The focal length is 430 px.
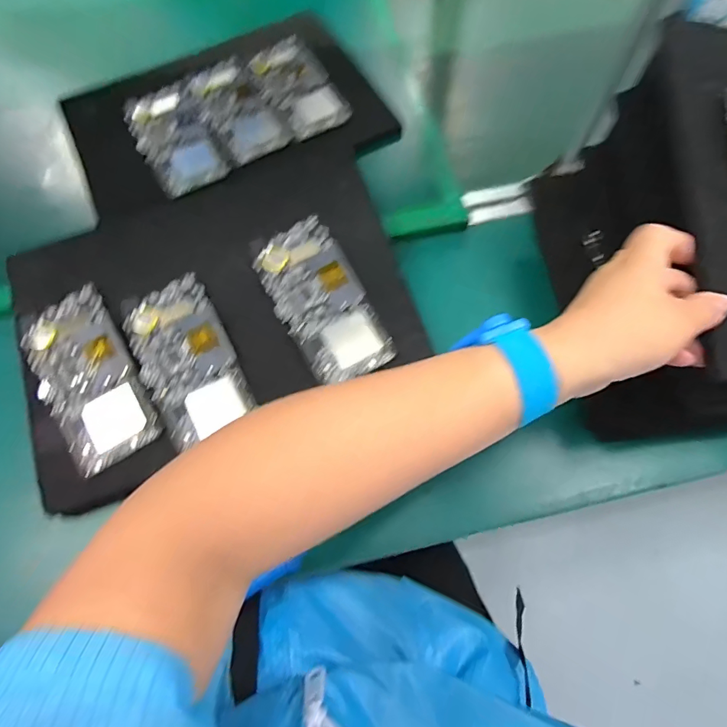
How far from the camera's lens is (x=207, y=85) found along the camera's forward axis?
0.502 metres

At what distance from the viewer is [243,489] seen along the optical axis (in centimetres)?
20.0

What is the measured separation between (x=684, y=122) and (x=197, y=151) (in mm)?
440

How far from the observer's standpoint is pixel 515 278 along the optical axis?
450 mm

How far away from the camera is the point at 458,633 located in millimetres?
359

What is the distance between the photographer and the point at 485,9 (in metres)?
0.662

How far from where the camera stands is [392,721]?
22.9cm

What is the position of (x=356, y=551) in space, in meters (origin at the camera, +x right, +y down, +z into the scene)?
(-0.006, 0.162, 0.372)

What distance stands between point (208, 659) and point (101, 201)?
448mm

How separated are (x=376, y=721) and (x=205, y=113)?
0.573m

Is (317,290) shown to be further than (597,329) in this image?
Yes

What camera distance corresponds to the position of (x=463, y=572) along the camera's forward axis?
52.3 centimetres

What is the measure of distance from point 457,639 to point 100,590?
0.290 m

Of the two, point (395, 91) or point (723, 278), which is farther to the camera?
point (395, 91)

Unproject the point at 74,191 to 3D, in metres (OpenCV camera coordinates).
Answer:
(-0.333, -0.198, 0.496)

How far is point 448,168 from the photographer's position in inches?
18.69

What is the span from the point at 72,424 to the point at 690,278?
0.477m

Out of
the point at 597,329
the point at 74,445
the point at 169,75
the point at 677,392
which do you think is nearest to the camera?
the point at 597,329

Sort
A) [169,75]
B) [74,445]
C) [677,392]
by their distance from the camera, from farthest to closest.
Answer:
1. [169,75]
2. [74,445]
3. [677,392]

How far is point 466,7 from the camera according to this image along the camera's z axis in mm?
653

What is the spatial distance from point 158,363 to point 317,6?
563mm

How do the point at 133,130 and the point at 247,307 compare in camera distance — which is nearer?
the point at 247,307

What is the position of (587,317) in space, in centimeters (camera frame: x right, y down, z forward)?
(12.6, -2.6, 24.3)
